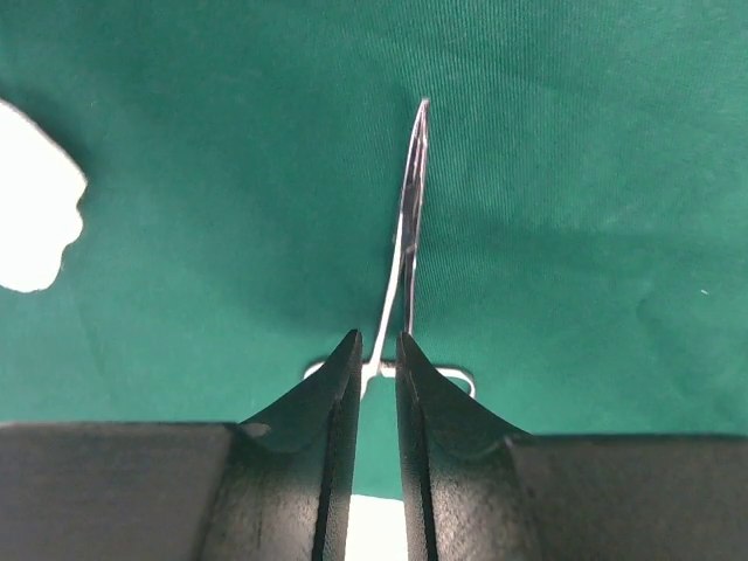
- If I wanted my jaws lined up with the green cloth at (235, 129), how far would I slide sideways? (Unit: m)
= 0.033 to the left
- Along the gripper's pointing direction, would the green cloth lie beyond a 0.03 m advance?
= no
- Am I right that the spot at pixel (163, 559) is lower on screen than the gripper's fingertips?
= yes
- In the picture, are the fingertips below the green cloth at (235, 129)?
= yes
